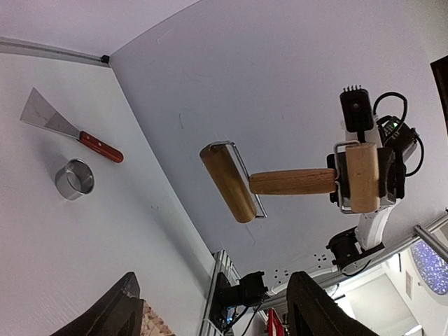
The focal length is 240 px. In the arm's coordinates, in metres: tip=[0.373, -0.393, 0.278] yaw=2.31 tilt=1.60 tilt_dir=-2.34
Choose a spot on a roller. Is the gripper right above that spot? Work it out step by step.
Roller: at (227, 182)
Spot straight below the gripper: (4, 323)
Error right in the image ~ 0.033 m
Error up in the image ~ 0.168 m
Image right, in the arm's axes = (cos(yaw), sin(yaw)) = (cos(2.31), sin(2.31)) = (-0.674, 0.739)
Image up, in the arm's axes = (-sin(yaw), cos(yaw)) = (-0.739, -0.674)
Move = error right * image right + error up * image up = 0.033 * (-0.674, 0.739) + 0.168 * (-0.739, -0.674) = (-0.146, -0.089) m
New position = tip + move = (0.373, -0.393) + (-0.146, -0.089) = (0.227, -0.482) m
Length of the move = sqrt((-0.146)**2 + (-0.089)**2) = 0.171 m
Lined up (within 0.02 m)? 0.171 >= 0.02, so no
